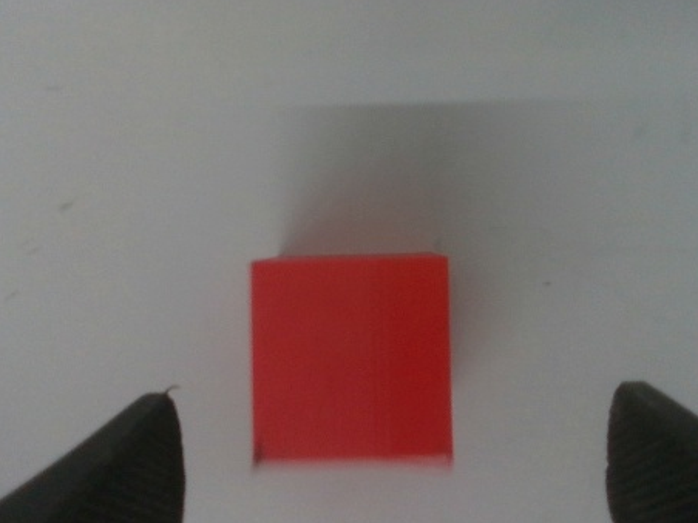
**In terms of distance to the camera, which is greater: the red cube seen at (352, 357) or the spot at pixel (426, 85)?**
spot at pixel (426, 85)

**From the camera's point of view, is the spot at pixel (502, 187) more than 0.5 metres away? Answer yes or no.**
no

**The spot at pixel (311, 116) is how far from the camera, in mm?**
233

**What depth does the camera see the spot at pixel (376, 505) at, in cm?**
23.4

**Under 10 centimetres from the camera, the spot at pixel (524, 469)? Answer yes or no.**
no

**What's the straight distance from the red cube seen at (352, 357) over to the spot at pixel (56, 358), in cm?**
11.3

